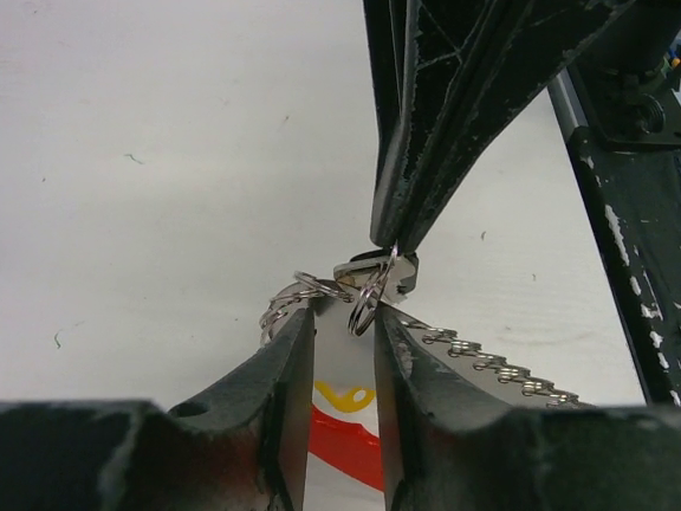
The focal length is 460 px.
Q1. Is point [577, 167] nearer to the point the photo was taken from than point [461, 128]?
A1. no

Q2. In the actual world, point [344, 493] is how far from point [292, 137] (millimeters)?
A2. 232 mm

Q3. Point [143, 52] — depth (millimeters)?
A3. 390 mm

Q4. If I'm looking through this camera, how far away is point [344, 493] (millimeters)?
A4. 202 mm

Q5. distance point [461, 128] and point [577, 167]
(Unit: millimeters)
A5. 275 mm

